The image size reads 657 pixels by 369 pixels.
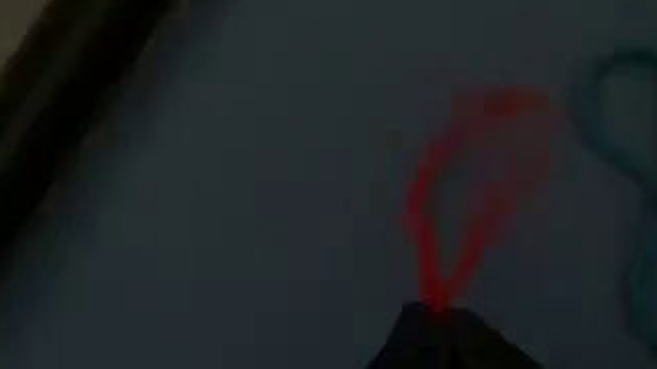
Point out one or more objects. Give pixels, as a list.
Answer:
- thin red rubber band (462, 190)

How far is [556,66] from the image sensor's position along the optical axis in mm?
153

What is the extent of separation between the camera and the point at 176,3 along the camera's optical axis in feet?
0.603

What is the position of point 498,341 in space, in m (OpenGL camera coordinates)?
(0.024, -0.022, -0.089)

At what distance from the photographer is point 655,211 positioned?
0.460 feet

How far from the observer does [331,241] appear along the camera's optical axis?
6.23 inches

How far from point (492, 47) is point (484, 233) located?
4.5cm

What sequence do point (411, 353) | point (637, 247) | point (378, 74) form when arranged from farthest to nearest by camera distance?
point (378, 74)
point (637, 247)
point (411, 353)

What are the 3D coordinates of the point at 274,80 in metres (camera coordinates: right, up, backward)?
(-0.013, 0.026, -0.171)

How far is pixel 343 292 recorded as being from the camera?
155 millimetres

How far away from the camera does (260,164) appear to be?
167mm

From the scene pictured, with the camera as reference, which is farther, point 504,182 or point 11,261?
point 11,261

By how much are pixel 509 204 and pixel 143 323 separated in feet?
0.306

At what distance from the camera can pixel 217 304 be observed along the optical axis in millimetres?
162

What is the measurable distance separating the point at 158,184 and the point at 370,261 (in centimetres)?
5.9

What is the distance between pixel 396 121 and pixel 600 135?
0.048 metres

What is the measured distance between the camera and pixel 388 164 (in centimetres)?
15.9

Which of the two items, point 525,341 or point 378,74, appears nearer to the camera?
point 525,341
